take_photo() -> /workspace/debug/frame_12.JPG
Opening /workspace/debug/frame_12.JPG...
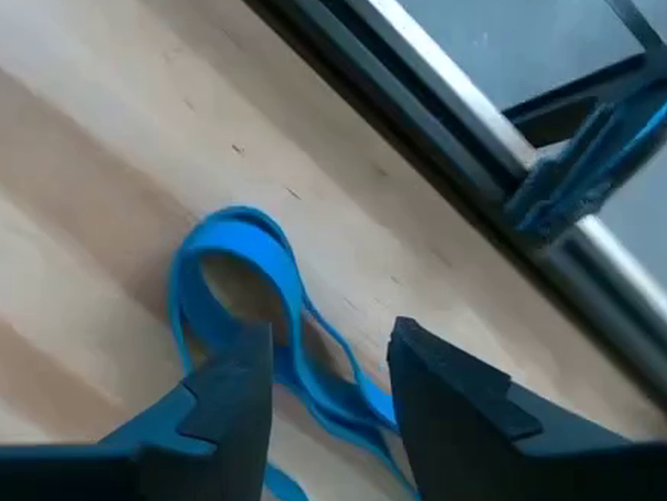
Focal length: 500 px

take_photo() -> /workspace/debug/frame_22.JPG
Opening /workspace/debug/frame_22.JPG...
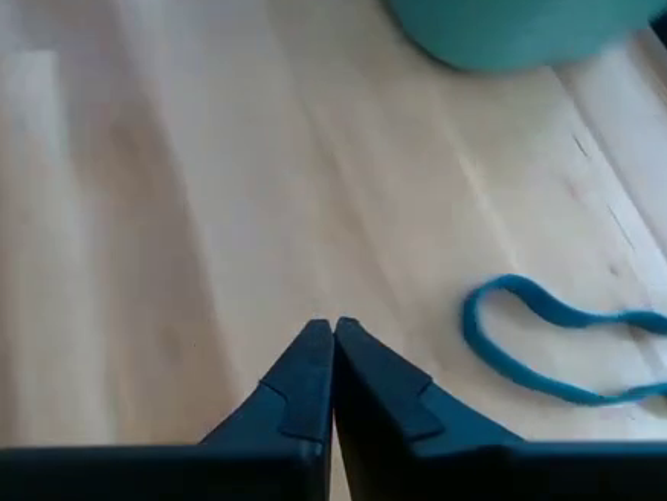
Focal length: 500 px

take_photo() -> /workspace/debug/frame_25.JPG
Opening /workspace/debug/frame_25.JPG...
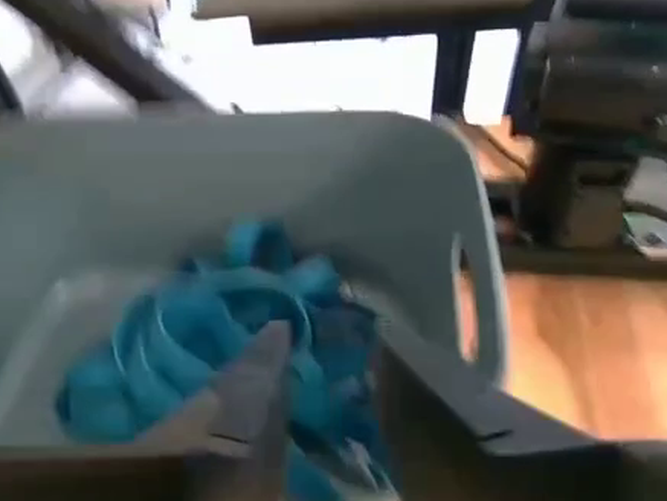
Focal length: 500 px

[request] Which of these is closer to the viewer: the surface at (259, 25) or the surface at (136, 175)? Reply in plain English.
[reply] Of the surface at (259, 25) and the surface at (136, 175), nearest the camera position is the surface at (136, 175).
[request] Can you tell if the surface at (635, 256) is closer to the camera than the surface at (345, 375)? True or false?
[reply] False.
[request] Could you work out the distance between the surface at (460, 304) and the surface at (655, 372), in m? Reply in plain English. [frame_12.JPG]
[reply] The vector from the surface at (460, 304) to the surface at (655, 372) has a length of 0.089 m.
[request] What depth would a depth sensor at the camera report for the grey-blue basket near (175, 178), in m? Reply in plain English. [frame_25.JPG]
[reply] Along the camera's viewing axis, the grey-blue basket near (175, 178) is 0.280 m out.
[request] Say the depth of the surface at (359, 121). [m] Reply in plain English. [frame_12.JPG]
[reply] The image puts the surface at (359, 121) at a depth of 0.178 m.
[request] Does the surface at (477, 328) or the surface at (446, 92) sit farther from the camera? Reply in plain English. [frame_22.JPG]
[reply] Of the surface at (477, 328) and the surface at (446, 92), the one farther from the camera is the surface at (446, 92).
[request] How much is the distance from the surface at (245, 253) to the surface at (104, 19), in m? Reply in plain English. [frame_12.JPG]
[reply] In the real scene, the surface at (245, 253) and the surface at (104, 19) are separated by 0.085 m, point to point.
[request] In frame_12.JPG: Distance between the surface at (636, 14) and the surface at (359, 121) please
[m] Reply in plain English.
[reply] Between the surface at (636, 14) and the surface at (359, 121), the distance is 1.768 m.
